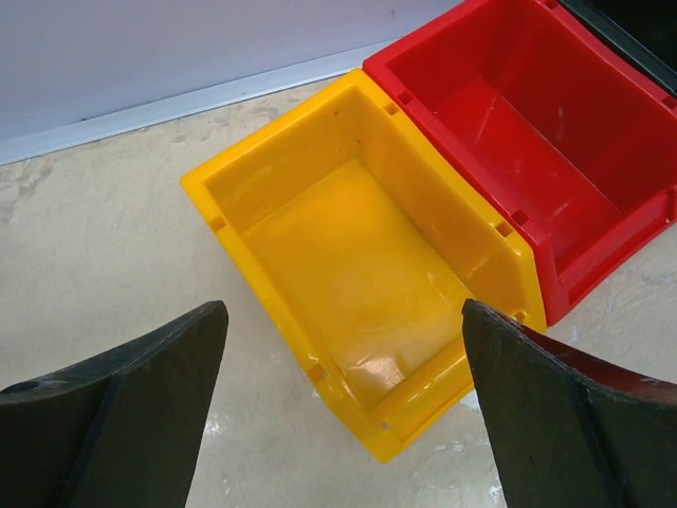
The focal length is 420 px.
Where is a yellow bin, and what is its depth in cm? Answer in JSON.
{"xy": [363, 242], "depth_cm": 28.4}
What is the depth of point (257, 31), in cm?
31.0
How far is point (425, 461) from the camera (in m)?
0.245
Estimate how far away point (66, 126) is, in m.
0.320
